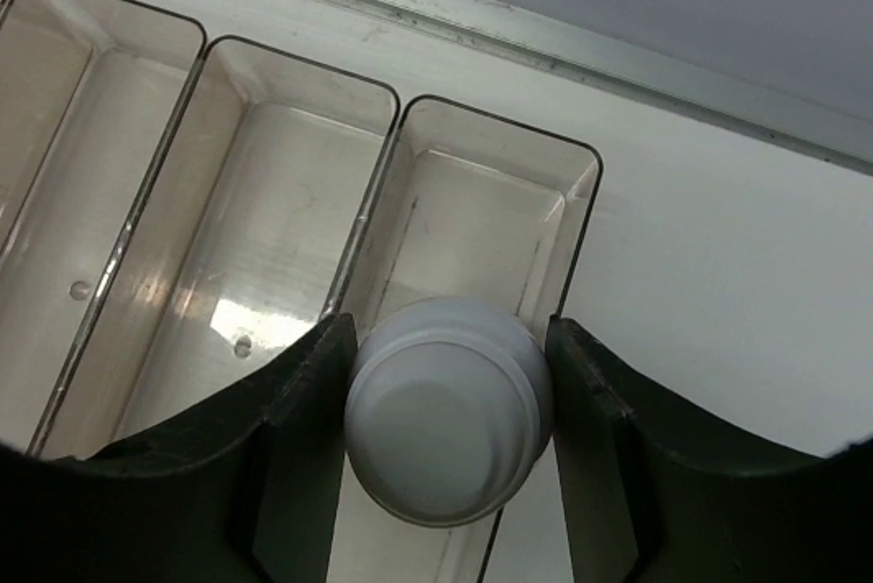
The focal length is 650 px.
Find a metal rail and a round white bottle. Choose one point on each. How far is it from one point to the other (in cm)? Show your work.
Metal rail: at (586, 45), depth ≈ 33.3 cm
Round white bottle: at (448, 411), depth ≈ 10.1 cm
Difference in the image plane ≈ 14.5 cm
Depth difference = 33.3 - 10.1 = 23.2 cm
Distance = √(difference in the image plane² + depth difference²) = √(14.5² + 23.2²) = 27.4 cm
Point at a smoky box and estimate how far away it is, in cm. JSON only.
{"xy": [496, 143], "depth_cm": 27.3}
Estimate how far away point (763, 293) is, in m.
0.30
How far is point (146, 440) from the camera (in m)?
0.08
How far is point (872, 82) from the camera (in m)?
0.31
